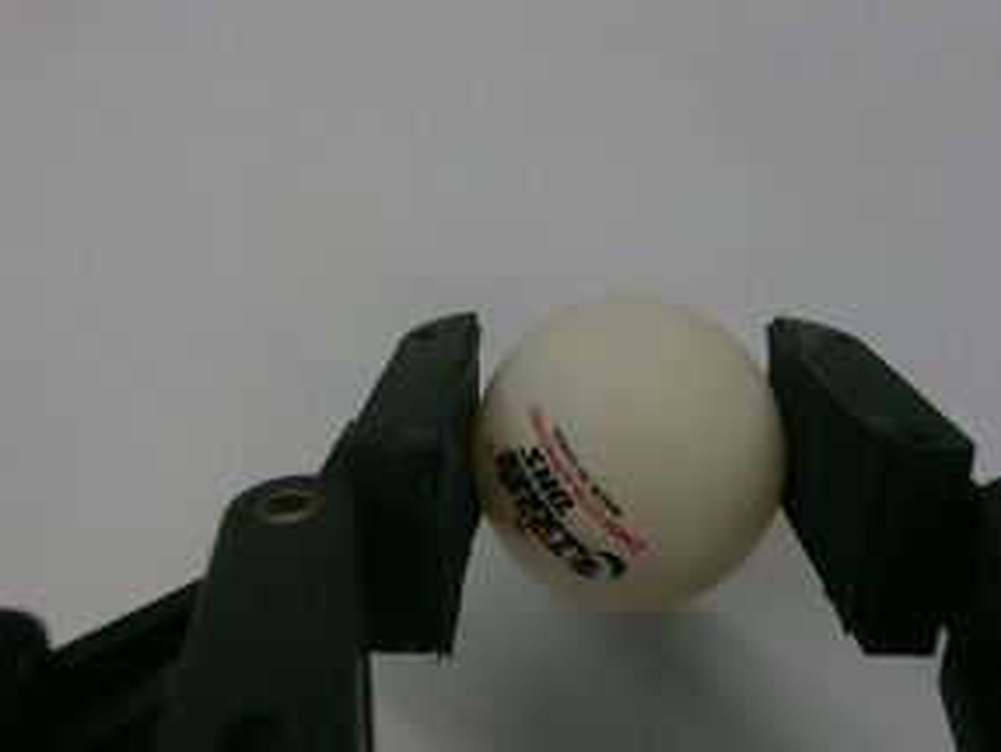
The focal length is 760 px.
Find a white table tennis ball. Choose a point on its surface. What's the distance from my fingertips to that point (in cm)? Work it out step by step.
Where the fingertips would meet: pixel (622, 375), depth ≈ 11.2 cm
White table tennis ball: pixel (628, 421), depth ≈ 8.0 cm
Forward = object depth - fingertip depth = 8.0 - 11.2 = -3.2 cm
Right of the fingertips ≈ -0.2 cm
Down from the fingertips ≈ 0.3 cm
Straight-line distance = √(forward² + right² + down²) = √((-3.2)² + (-0.2)² + 0.3²) = 3.2 cm
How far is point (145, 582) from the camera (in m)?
0.13
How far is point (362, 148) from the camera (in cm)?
19.1
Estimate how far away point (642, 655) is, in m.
0.13
